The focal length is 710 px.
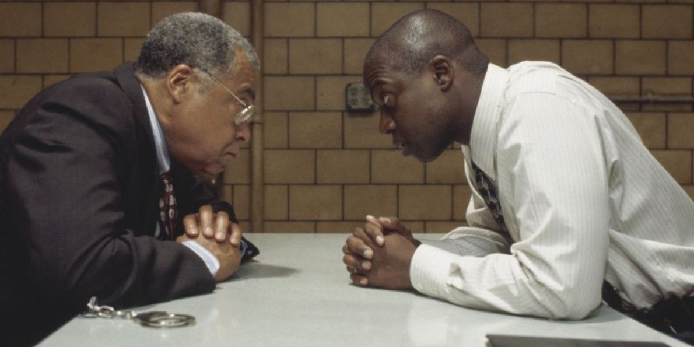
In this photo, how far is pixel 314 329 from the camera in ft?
3.75

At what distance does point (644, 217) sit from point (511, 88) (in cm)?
39

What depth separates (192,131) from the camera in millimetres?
1742

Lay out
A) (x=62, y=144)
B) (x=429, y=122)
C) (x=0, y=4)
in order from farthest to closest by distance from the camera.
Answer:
1. (x=0, y=4)
2. (x=429, y=122)
3. (x=62, y=144)

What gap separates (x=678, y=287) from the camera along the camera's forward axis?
4.97 feet

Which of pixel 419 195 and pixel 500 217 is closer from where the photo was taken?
pixel 500 217

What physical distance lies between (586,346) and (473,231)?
0.99 m

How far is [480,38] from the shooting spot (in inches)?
142

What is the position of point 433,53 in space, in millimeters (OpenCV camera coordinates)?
(197, -274, 1614)

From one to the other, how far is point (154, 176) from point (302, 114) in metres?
1.98

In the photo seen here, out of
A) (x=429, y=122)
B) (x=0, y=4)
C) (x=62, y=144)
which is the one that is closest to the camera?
(x=62, y=144)

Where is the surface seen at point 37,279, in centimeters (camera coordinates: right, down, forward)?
(-58, 20, 130)

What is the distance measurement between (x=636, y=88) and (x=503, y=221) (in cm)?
223

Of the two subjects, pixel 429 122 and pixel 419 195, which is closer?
pixel 429 122

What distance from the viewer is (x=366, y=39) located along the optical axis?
3588 mm

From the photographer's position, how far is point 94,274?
4.17ft

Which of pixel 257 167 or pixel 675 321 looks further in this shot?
pixel 257 167

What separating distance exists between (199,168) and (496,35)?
222 cm

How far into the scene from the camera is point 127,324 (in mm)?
1166

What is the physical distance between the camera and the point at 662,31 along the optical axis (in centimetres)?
364

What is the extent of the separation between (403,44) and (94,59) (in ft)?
8.03

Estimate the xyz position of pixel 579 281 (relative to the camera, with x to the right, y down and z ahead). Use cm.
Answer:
(40, 19, 124)

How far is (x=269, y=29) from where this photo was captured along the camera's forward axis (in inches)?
141
